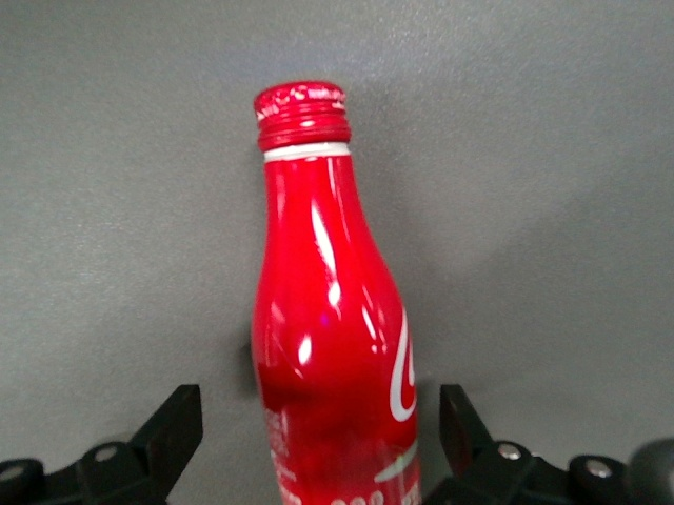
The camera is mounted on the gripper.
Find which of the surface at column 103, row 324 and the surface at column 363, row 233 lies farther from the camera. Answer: The surface at column 103, row 324
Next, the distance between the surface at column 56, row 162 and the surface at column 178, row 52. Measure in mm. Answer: 59 mm
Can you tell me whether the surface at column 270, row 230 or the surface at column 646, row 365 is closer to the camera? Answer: The surface at column 270, row 230
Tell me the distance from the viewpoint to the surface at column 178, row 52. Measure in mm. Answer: 139 mm
